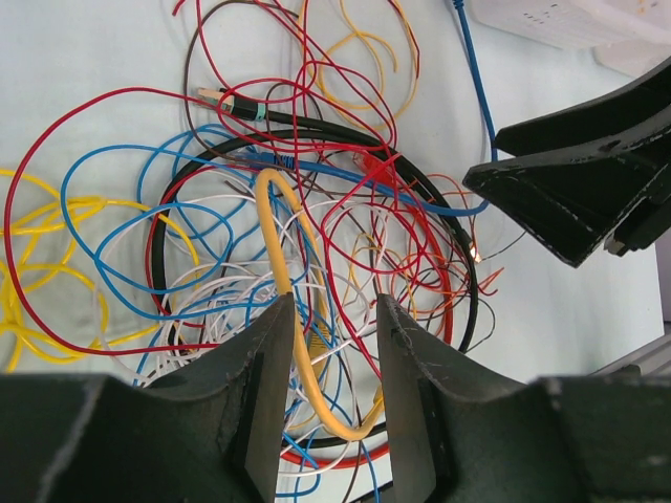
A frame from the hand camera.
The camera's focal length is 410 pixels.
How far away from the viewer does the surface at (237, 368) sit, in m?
approximately 0.081 meters
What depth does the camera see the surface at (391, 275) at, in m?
approximately 0.335 meters
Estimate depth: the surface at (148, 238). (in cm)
approximately 23.1 centimeters
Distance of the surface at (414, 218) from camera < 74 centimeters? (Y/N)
Y
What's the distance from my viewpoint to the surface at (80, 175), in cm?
approximately 22.0 centimeters
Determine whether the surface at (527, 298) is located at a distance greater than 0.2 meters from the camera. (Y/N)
Y
